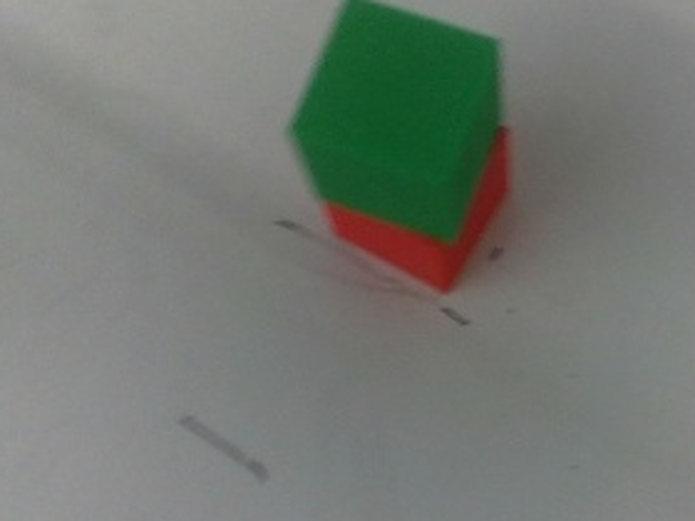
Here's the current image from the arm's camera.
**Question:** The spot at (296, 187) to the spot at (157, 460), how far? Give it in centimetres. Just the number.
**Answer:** 11.8

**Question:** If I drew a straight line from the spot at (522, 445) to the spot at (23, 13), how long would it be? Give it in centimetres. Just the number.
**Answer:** 27.8

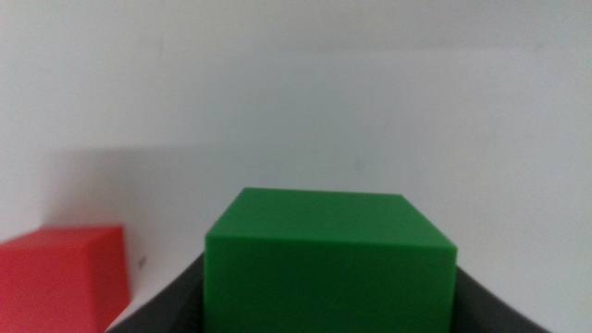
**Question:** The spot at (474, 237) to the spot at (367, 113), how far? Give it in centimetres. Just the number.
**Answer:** 9.8

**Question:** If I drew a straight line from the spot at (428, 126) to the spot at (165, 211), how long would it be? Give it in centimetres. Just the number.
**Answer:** 16.3

